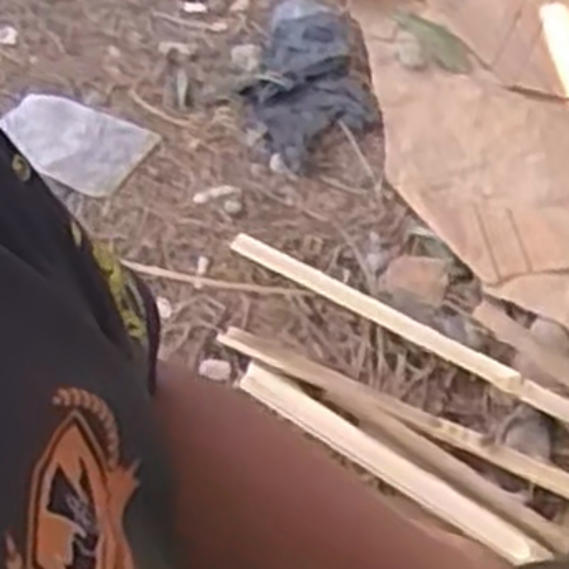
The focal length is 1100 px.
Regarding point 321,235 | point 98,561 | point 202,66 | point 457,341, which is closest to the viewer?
point 98,561

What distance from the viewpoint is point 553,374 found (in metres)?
1.040

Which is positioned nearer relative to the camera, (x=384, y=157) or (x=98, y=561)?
(x=98, y=561)

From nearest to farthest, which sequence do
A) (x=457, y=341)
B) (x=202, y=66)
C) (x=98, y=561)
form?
(x=98, y=561) → (x=457, y=341) → (x=202, y=66)

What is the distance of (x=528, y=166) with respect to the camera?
1.274m

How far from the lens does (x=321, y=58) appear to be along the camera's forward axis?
134.5 centimetres

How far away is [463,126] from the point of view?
4.290 feet

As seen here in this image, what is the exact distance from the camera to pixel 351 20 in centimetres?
140.4

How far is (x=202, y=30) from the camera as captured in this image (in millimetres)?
1376

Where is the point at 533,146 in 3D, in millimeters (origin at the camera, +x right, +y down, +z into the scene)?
(298, -165, 1300)

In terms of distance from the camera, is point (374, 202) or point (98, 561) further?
point (374, 202)

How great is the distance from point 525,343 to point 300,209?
0.289 meters

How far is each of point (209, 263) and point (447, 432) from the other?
305 millimetres

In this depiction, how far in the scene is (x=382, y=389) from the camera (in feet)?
3.454

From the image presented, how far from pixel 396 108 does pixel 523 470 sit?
0.519 meters

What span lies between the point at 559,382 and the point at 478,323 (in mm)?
101

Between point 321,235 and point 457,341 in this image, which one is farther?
point 321,235

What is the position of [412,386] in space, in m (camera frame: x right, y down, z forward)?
(0.122, 0.097, 1.056)

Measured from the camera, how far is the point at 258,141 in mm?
1248

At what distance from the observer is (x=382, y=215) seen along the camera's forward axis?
120.4 centimetres

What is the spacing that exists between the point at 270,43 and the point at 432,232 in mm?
348

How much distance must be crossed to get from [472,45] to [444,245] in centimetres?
38.0

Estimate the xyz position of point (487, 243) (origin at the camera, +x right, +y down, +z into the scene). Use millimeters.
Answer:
(215, -43, 1163)
